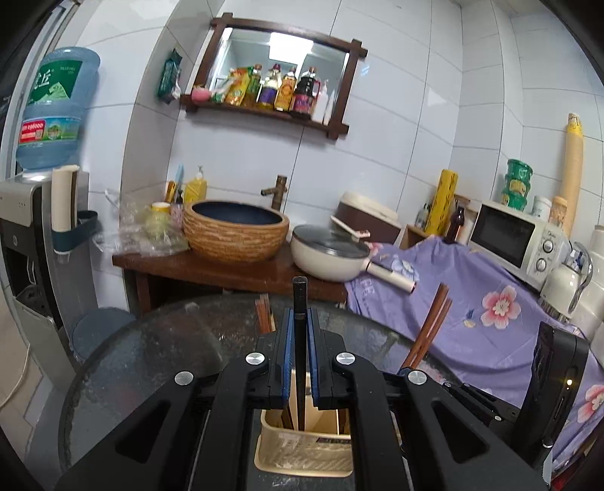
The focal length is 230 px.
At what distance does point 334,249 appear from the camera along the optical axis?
0.73 meters

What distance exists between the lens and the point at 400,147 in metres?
1.05

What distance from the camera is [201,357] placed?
1.202 feet

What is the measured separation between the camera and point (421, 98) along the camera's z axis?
952 millimetres

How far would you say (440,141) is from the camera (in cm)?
106.4

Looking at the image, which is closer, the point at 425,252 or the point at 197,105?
the point at 197,105

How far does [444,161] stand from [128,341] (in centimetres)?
159.4

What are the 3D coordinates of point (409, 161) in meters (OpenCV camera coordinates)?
(0.582, -0.506, 1.088)

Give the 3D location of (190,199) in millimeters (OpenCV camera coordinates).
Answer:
(-486, -240, 906)

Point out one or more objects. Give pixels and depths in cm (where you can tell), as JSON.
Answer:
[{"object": "microwave", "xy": [510, 238]}, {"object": "woven basin", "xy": [236, 234], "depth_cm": 65.0}, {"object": "cream utensil holder", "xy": [302, 450], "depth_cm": 15.8}, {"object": "cream pan", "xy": [332, 257], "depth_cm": 70.8}, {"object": "black chopstick", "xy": [299, 302], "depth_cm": 12.5}]

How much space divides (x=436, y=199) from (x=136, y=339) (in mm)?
1316

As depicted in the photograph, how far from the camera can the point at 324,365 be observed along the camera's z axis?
7.7 cm

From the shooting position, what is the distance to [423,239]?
1.12 meters

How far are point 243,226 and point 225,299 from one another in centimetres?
21.9

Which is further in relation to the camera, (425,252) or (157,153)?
(425,252)

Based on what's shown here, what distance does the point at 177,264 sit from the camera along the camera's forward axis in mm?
640

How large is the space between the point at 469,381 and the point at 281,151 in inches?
46.21

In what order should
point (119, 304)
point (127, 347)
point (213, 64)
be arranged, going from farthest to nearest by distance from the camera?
point (213, 64) → point (119, 304) → point (127, 347)
